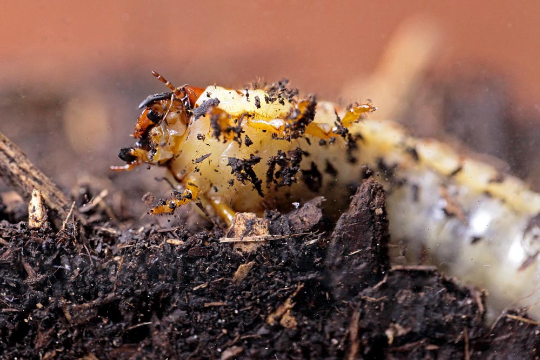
The estimated width of the piece of bark at [359, 242] is 6 mm.
Measured along its longest side, the piece of bark at [359, 242] is about 12 mm.
The wood chip at [37, 211] is at a depth of 75 mm.
